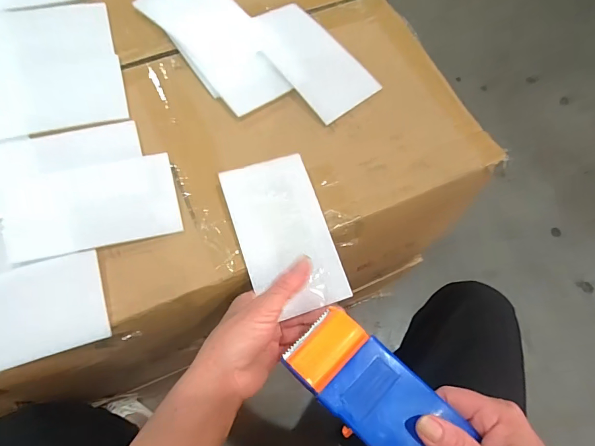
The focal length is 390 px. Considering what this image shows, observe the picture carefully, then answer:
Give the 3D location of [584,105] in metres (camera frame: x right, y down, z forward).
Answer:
(0.785, -0.316, 1.112)

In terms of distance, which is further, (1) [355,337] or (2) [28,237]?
(2) [28,237]

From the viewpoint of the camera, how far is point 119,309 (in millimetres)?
321

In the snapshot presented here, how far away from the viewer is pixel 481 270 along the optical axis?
101.2cm

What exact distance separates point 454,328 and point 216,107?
1.210ft

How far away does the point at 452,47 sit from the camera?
1.174 m

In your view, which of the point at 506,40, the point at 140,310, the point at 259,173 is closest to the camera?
the point at 140,310

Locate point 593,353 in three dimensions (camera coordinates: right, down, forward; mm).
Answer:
(647, 289, 837)

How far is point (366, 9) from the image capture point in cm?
48.3

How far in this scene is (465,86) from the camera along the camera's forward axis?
118.6 centimetres

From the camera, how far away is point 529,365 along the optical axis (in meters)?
0.854

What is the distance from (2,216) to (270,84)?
0.910 feet

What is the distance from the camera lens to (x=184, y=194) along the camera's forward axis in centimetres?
36.8

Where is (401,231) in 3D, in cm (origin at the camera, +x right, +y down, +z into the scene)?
(11.7, 1.1, 44.3)

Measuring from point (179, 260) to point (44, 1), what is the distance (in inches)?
13.93

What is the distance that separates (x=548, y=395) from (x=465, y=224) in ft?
1.408

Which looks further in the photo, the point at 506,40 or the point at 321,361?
the point at 506,40

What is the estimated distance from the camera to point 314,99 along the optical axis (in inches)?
16.19

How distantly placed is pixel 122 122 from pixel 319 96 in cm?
20.2

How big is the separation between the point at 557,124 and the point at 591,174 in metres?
0.305

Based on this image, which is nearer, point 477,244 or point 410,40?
point 410,40

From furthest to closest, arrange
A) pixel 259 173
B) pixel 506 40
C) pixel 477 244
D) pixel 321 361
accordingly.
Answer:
pixel 506 40 > pixel 477 244 > pixel 259 173 > pixel 321 361

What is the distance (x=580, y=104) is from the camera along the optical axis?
1121mm
